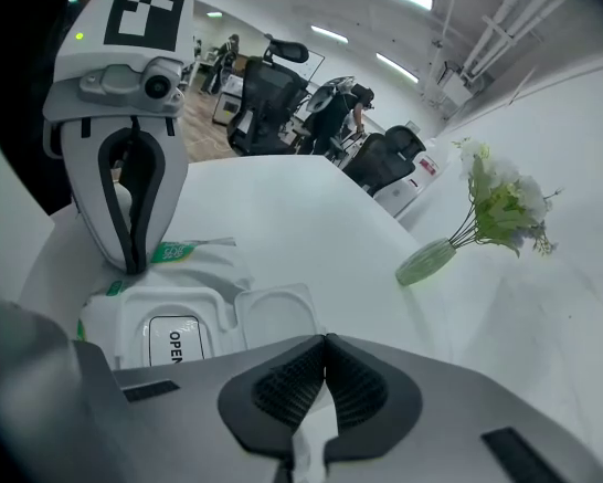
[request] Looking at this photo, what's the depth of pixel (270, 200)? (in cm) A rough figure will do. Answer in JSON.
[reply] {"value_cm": 28}
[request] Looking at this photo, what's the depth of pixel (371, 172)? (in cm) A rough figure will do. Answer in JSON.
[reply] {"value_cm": 124}
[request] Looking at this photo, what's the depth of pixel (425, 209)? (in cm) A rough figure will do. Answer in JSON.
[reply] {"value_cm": 103}
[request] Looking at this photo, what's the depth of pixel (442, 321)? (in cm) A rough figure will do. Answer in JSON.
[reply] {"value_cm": 30}
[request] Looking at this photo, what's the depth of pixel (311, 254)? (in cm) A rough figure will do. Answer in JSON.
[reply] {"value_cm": 25}
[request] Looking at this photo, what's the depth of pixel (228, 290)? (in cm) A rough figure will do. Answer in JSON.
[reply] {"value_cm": 12}
